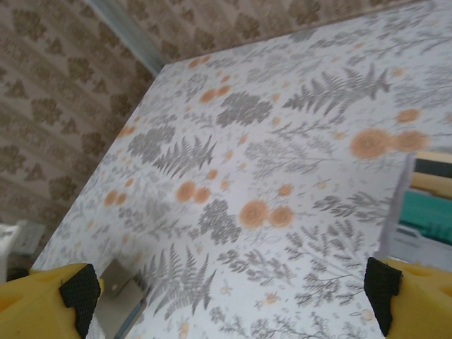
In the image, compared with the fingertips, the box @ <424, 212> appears higher.
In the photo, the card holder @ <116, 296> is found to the left of the gripper.
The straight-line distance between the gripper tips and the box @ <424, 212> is 211 millimeters.
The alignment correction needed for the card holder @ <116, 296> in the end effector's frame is 161 millimeters left and 265 millimeters down.
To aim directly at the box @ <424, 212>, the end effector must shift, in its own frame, down.
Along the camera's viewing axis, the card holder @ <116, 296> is 398 millimeters out.
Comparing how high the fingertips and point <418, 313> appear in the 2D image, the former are higher.
